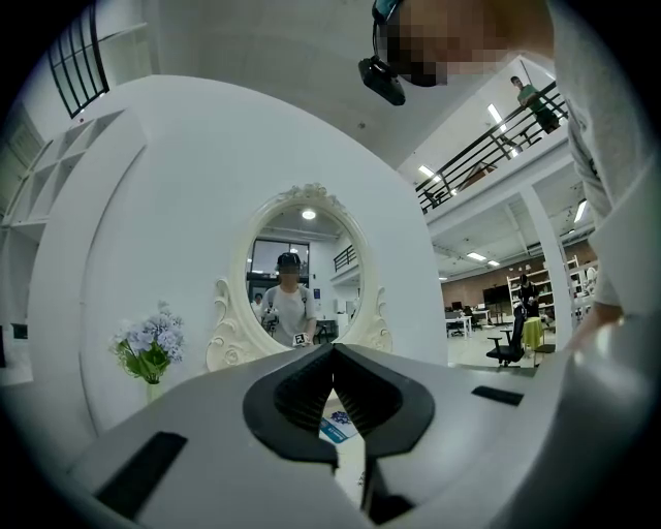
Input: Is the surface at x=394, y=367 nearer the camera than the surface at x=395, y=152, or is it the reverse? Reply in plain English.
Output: The surface at x=394, y=367 and the surface at x=395, y=152 differ in depth, and the closer of them is the surface at x=394, y=367.
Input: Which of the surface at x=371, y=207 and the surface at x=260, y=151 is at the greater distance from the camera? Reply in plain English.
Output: From the camera's viewpoint, the farther of the surface at x=371, y=207 and the surface at x=260, y=151 is the surface at x=371, y=207.
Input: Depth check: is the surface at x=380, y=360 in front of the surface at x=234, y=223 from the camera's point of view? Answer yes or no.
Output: Yes.
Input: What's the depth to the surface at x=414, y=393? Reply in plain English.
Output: The photo places the surface at x=414, y=393 at a depth of 4.5 centimetres.
